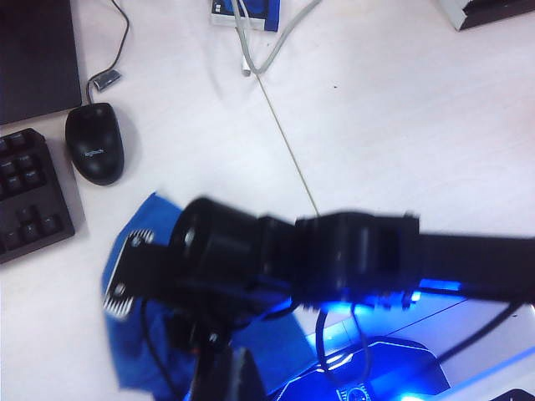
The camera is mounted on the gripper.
Along the approach direction, how far must the gripper still advance to reach the mouse seen at 94,139 (cm)? Roughly is fine.
Answer:
36 centimetres.
distance left right from fingers to the keyboard seen at 36,221 (cm)? Roughly is fine.
Answer:
26 centimetres left.
Please estimate how far the keyboard seen at 36,221 lies ahead of the gripper tips along its pointing axis. (in cm) Roughly is fine.
Answer:
29 centimetres.
